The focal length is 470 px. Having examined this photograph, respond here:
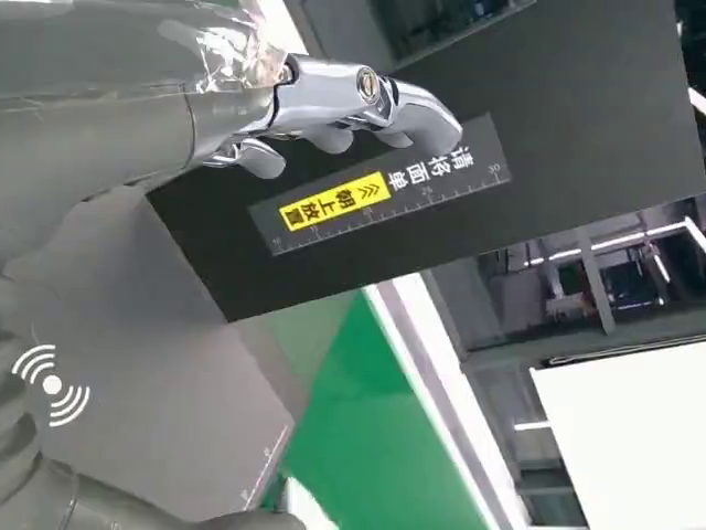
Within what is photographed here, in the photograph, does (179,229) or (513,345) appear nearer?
(179,229)

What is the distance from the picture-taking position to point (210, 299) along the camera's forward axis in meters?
0.466

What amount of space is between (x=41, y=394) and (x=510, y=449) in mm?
3669

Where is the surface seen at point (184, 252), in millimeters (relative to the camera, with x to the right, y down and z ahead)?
(-162, -12, 450)

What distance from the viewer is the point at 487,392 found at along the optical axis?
11.002ft

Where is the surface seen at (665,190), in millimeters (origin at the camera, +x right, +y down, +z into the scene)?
(203, -48, 308)

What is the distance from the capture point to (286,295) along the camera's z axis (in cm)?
43.9

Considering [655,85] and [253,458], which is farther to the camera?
[253,458]

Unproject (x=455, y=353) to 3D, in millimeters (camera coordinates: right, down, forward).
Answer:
(703, 615, 3278)

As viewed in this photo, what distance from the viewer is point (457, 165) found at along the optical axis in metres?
0.333

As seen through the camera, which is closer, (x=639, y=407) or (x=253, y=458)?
(x=253, y=458)

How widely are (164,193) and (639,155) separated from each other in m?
0.372

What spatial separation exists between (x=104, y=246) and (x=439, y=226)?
0.880ft

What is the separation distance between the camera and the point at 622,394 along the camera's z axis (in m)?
2.703

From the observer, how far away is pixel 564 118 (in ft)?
0.989

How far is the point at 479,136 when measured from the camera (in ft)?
1.046

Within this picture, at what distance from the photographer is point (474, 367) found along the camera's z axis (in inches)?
129.34

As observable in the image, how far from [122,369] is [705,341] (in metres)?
2.933

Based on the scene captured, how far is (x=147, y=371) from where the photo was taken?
38.0 centimetres

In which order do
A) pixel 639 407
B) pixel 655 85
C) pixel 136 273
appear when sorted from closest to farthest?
pixel 655 85 → pixel 136 273 → pixel 639 407

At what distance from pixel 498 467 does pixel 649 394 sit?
123.4cm

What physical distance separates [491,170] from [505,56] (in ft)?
0.239

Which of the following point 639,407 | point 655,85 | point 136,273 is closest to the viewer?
point 655,85
